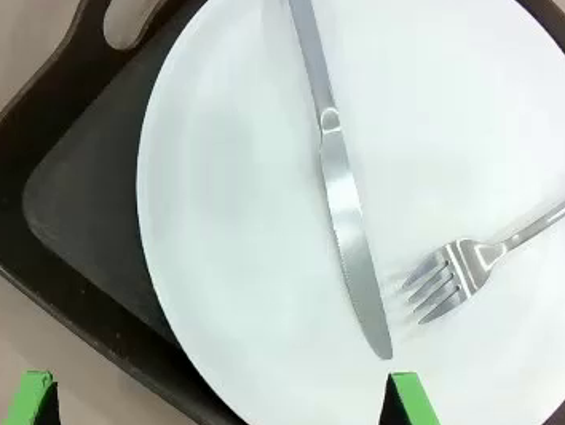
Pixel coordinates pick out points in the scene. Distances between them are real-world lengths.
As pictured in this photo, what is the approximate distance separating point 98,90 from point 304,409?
0.165m

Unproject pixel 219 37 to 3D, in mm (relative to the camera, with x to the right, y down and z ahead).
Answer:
(-27, -76, 241)

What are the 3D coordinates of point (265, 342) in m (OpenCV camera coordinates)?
(-0.007, 0.054, 0.236)

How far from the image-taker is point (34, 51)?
23.6cm

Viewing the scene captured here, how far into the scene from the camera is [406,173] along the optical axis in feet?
0.888

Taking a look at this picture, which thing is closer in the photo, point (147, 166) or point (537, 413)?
point (147, 166)

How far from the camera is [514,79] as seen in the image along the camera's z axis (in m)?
0.291

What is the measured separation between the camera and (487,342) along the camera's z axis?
0.882 ft

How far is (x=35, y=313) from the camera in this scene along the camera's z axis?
8.74 inches

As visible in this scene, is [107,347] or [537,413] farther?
[537,413]

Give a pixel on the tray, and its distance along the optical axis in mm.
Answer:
(48, 198), 230 mm

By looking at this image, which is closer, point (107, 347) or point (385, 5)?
point (107, 347)

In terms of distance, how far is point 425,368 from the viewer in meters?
0.259

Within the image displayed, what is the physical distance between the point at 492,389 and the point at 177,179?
180mm

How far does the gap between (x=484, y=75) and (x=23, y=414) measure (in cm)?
26.7

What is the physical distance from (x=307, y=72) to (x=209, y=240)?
0.293ft

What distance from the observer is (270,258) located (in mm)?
243

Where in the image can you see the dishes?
[478, 150]

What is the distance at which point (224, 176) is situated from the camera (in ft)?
0.785
